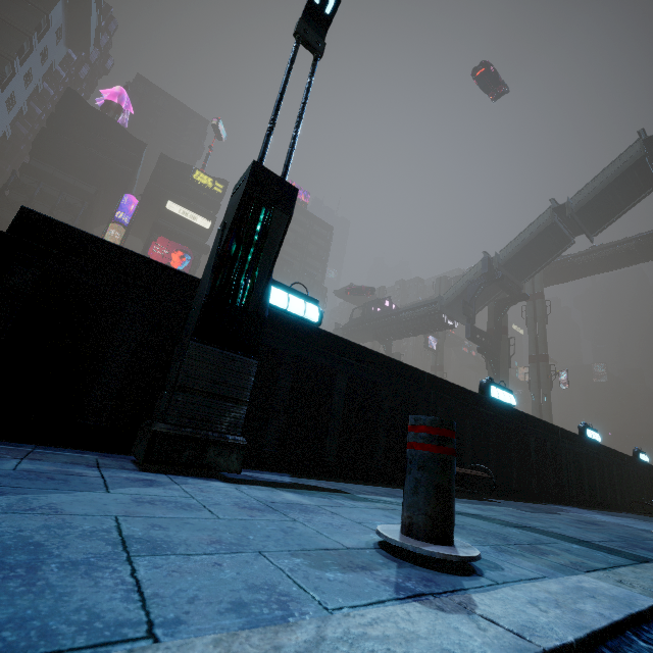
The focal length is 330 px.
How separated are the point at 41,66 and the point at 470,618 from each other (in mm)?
90895

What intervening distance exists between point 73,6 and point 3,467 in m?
93.6

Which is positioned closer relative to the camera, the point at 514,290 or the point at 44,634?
the point at 44,634

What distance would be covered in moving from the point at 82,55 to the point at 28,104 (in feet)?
69.5

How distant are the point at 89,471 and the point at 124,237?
196 ft

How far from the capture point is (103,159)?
168 ft

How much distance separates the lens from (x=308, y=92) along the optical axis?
4.40 metres

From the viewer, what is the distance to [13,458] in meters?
2.00

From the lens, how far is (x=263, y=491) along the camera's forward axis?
243 centimetres

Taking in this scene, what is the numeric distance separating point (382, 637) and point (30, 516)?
119cm

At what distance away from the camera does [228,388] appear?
2.87 metres

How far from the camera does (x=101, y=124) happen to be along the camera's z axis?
5188 cm

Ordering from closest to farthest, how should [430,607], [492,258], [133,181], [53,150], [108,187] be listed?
[430,607], [492,258], [53,150], [108,187], [133,181]

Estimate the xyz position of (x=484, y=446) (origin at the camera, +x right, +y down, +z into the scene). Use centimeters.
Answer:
(318, 242, 658)

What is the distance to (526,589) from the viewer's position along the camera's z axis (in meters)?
1.19

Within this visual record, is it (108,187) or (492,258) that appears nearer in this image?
(492,258)

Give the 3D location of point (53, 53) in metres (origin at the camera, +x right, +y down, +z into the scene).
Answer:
(-50.94, -50.94, 60.94)

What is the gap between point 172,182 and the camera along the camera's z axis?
187 feet

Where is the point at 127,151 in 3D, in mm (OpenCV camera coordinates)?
(-33392, -29292, 54656)

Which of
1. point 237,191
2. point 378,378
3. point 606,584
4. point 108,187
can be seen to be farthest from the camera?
point 108,187

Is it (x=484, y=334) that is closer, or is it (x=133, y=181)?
(x=484, y=334)

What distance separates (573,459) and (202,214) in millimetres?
62818

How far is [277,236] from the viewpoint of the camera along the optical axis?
3672mm
